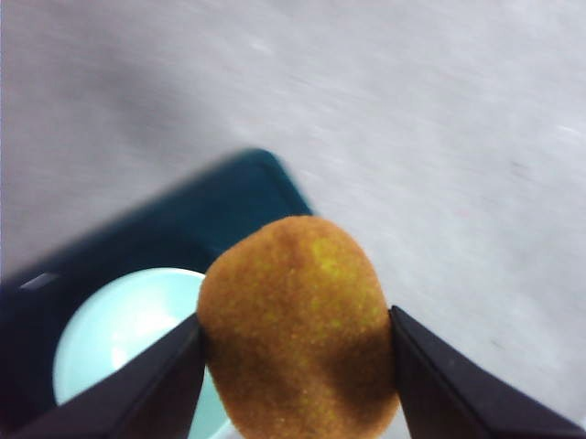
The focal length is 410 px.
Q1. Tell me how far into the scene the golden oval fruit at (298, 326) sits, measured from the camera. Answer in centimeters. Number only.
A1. 10.1

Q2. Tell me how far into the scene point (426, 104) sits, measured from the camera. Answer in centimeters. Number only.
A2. 45.2

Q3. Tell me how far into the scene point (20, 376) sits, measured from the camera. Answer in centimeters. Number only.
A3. 29.3

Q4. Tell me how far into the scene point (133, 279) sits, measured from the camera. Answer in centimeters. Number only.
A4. 27.7

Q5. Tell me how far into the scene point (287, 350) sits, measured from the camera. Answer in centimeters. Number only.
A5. 10.0

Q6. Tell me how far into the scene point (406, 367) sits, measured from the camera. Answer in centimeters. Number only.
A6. 10.2

